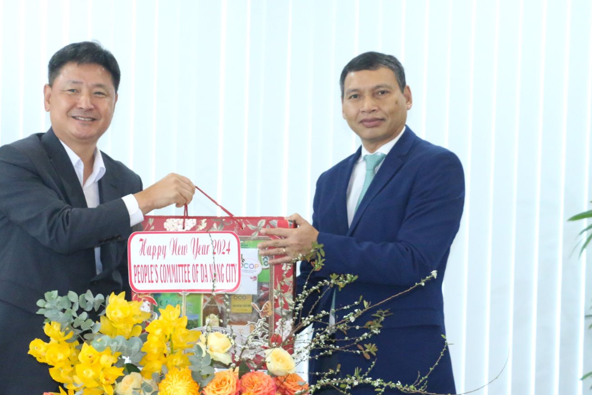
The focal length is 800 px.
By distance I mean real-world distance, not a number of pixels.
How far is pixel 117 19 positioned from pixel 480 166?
5.96ft

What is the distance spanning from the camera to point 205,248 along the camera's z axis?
1.49 metres

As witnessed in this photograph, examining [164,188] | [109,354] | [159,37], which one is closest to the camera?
[109,354]

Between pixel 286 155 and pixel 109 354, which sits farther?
pixel 286 155

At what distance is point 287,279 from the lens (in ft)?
6.52

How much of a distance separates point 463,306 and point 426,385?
1624 mm

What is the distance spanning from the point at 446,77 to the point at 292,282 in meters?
2.01

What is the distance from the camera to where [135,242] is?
151 cm

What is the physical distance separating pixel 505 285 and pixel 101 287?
7.23 ft

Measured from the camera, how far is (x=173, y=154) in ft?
12.2

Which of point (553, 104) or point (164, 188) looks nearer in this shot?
point (164, 188)

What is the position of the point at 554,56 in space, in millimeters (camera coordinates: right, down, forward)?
(1175, -643, 3740)

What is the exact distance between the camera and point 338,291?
7.36ft

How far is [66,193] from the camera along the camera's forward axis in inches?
84.2

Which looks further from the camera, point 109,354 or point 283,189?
point 283,189

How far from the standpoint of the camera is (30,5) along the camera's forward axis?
3.68 meters

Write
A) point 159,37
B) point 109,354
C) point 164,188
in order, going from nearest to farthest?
point 109,354 < point 164,188 < point 159,37

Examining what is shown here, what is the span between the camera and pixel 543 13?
12.2 ft

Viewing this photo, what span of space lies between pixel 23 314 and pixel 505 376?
8.09 feet

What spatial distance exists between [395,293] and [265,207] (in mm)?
1541

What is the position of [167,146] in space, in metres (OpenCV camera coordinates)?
(-0.60, -0.24, 3.71)

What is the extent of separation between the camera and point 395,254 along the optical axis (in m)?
2.14

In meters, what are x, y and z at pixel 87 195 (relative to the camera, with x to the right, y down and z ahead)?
(-0.59, -0.01, 2.23)
